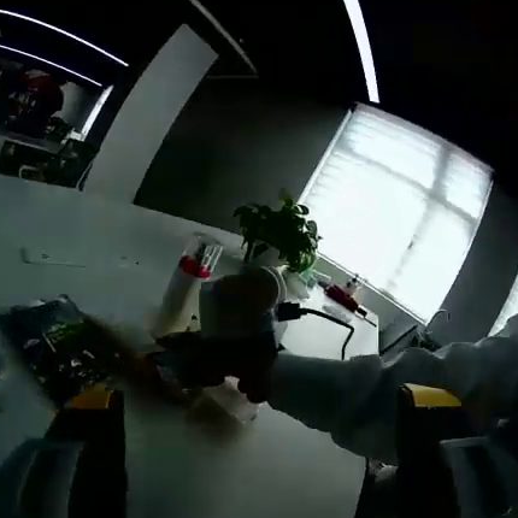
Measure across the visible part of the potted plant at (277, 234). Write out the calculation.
Physical size: about 29.1 cm
Edges: (269, 206), (289, 271)
Size in pixels = sqrt((289 - 269)^2 + (271 - 206)^2) = 68 px
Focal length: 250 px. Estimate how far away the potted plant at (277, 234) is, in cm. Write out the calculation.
Depth = focal length * physical size / size in pixels = 250 * 29.1 / 68 = 107.0 cm
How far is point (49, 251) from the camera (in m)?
0.347
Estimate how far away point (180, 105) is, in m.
2.388
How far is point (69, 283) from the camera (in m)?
0.316
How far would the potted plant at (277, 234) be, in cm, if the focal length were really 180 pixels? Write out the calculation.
Depth = focal length * physical size / size in pixels = 180 * 29.1 / 68 = 77.0 cm
